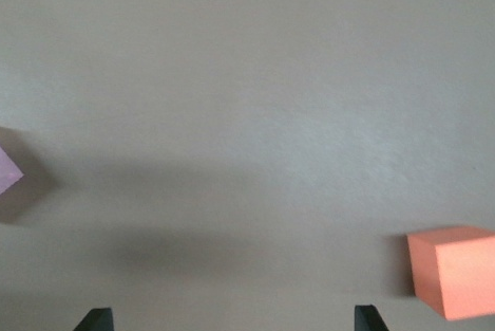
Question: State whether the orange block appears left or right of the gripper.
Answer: The answer is right.

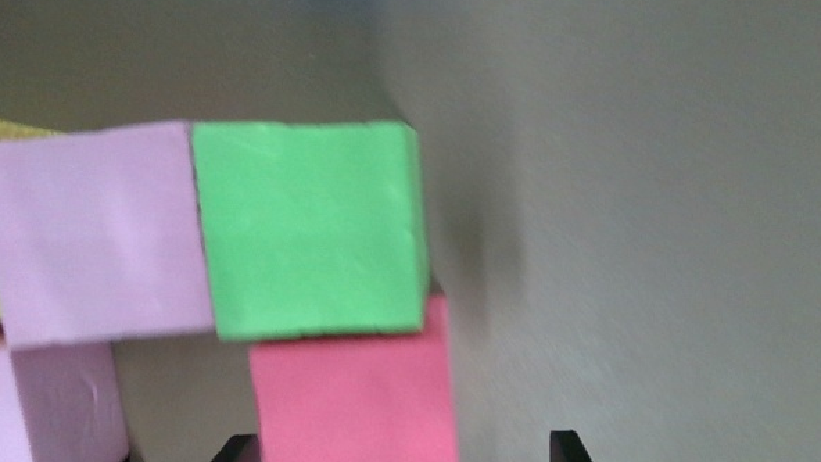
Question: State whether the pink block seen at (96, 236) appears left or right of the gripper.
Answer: The answer is left.

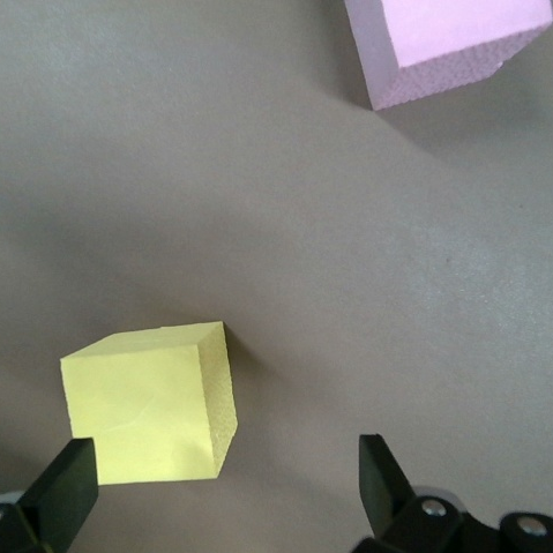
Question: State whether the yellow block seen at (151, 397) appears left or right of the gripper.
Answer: The answer is left.

